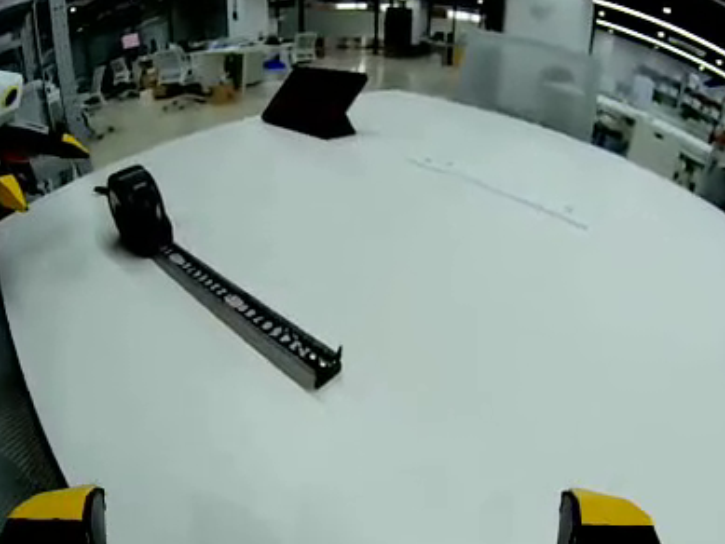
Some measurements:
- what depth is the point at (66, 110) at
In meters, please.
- 0.809 meters
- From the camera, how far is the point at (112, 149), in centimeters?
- 252.8 centimeters
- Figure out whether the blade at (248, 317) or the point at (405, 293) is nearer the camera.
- the blade at (248, 317)
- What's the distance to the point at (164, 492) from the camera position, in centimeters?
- 17.2 centimeters
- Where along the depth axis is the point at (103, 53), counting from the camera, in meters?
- 4.023 meters
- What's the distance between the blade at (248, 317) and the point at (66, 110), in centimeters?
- 103.3 centimeters
